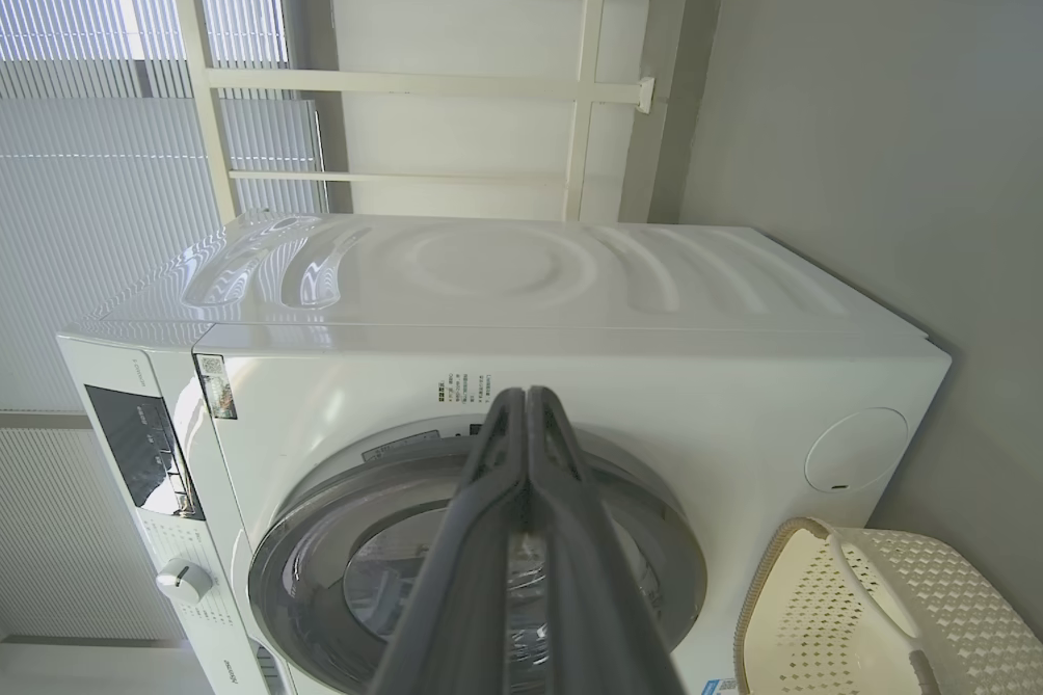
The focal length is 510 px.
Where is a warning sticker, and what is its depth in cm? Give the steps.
Pixel: (466, 386)
Opposite edges: (437, 388), (491, 388)
Span in the image = 491 - 437 = 54 px
Physical span ≈ 4.7 cm
Distance = focal length * physical span / span in the image = 510 * 4.7 / 54 = 44.4 cm
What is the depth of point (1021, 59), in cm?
39.3
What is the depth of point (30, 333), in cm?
133.9
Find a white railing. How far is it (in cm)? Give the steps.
Pixel: (582, 90)
Opposite edges: (191, 84), (652, 81)
Span in the image = sqrt((652 - 191)^2 + (84 - 81)^2) = 461 px
Physical span ≈ 91.9 cm
Distance = focal length * physical span / span in the image = 510 * 91.9 / 461 = 101.7 cm
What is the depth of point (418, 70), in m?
1.07
